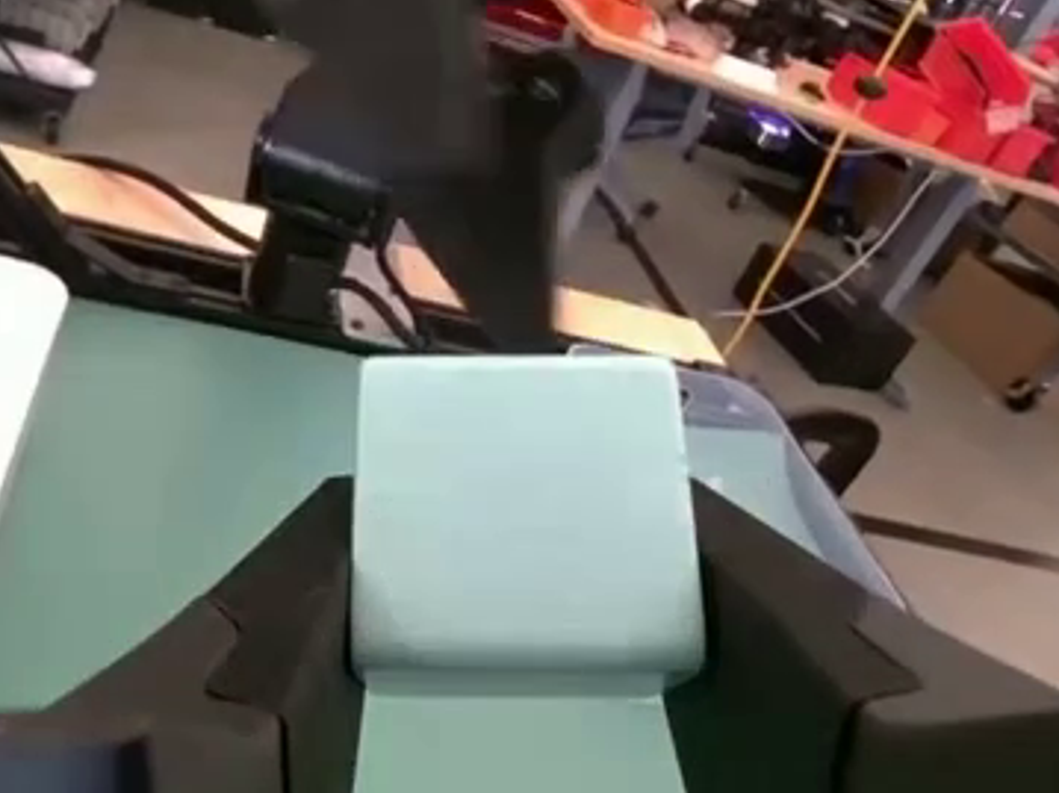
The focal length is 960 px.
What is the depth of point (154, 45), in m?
3.269
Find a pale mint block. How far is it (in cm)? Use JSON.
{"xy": [526, 567], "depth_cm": 8.7}
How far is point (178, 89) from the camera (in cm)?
302.3
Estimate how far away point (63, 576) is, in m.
0.404
